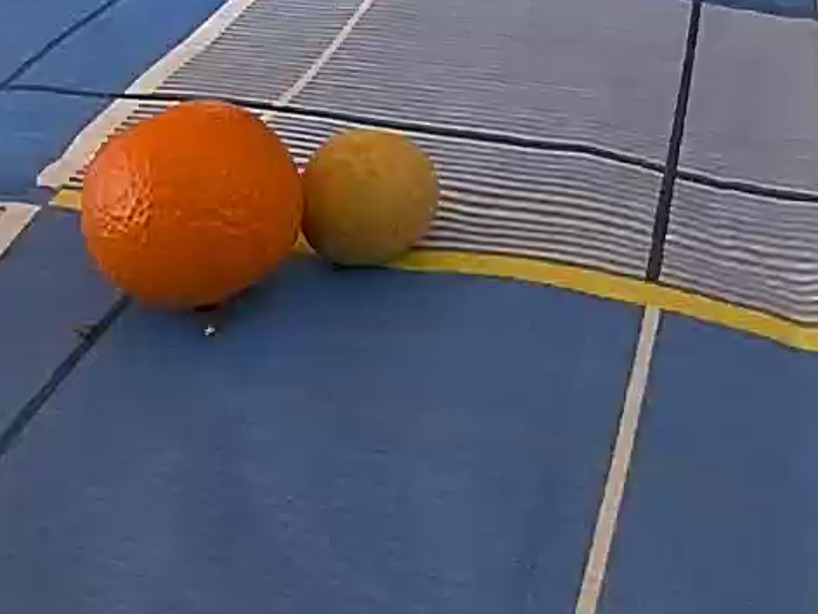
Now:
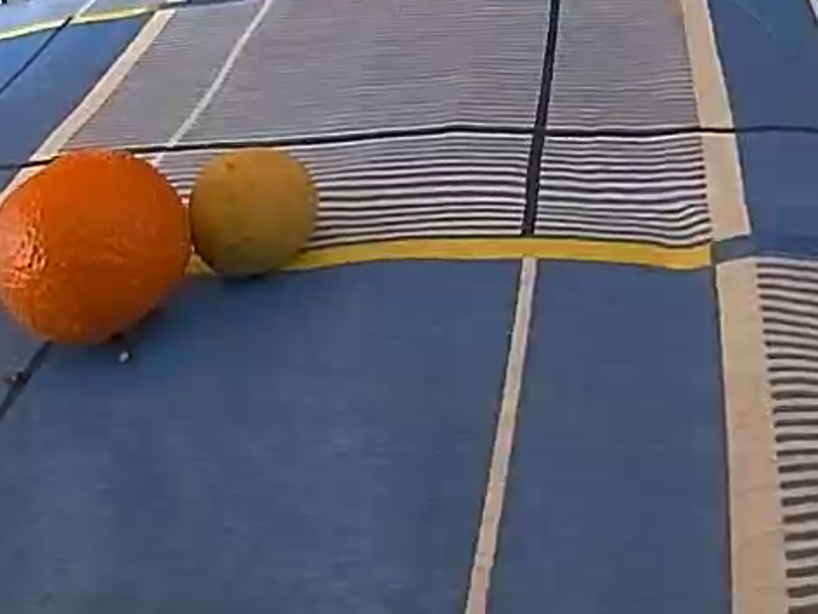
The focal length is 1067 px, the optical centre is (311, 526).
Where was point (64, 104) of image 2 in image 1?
[168, 38]
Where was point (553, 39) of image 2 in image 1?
[689, 71]
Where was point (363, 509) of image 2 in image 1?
[455, 553]
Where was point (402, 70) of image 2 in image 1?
[531, 71]
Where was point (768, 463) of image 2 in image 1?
out of view
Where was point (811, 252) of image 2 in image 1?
out of view
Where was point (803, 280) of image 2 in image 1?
out of view
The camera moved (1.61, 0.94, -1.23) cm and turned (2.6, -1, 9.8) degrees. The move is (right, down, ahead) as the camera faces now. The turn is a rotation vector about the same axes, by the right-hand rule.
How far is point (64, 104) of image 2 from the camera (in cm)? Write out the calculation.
In image 1: (168, 38)
Lens distortion: too large to triangulate
Depth ≈ 29.5 cm
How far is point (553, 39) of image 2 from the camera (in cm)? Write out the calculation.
In image 1: (689, 71)
Lens distortion: too large to triangulate
Depth ≈ 26.4 cm
